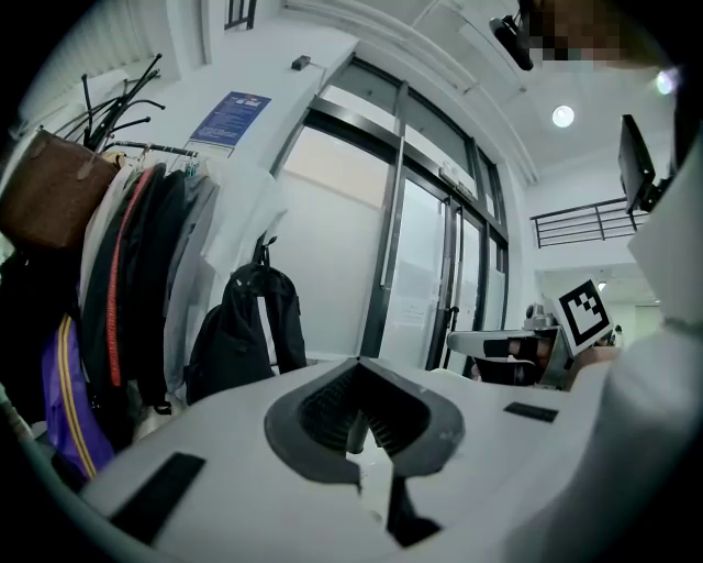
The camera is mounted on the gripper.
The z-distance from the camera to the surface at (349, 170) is 124.6 cm.
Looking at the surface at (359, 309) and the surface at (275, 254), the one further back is the surface at (359, 309).
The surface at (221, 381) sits 29.3 cm from the camera.
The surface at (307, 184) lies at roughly 109.8 cm from the camera.
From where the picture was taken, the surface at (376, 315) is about 119.3 cm away.
